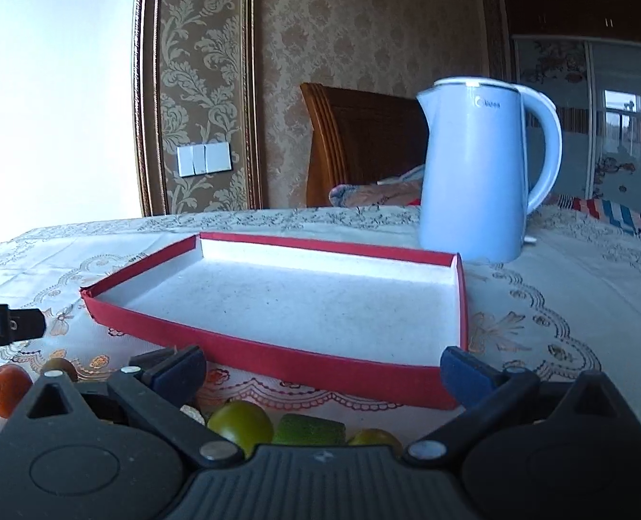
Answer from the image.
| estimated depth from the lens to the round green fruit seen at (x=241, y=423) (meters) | 0.160 |
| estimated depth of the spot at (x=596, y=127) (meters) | 2.463 |
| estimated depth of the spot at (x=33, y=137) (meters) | 0.714 |
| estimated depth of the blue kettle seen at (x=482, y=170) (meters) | 0.394 |
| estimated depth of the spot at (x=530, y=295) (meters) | 0.323 |
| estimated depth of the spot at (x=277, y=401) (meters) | 0.212 |
